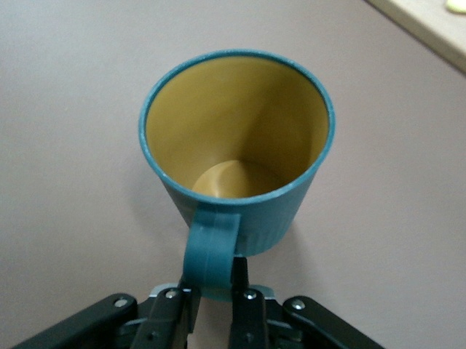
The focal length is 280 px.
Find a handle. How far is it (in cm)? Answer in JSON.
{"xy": [209, 254], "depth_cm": 10.3}
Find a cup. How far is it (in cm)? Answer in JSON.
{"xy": [237, 123], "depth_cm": 17.0}
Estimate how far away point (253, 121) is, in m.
0.17
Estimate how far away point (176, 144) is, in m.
0.15
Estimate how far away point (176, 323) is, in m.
0.09
